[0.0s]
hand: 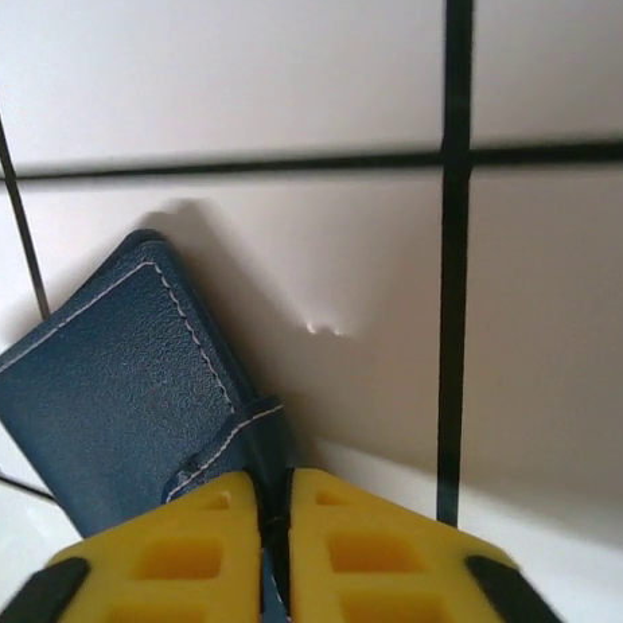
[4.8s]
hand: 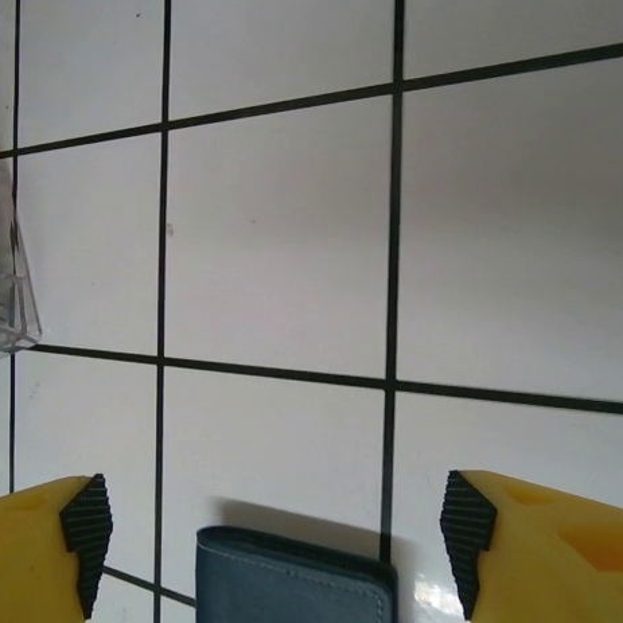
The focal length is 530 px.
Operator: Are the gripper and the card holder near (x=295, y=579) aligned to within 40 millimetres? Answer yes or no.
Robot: no
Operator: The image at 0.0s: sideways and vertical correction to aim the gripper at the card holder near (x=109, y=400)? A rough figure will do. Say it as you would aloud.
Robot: thirty-five millimetres left, four millimetres up
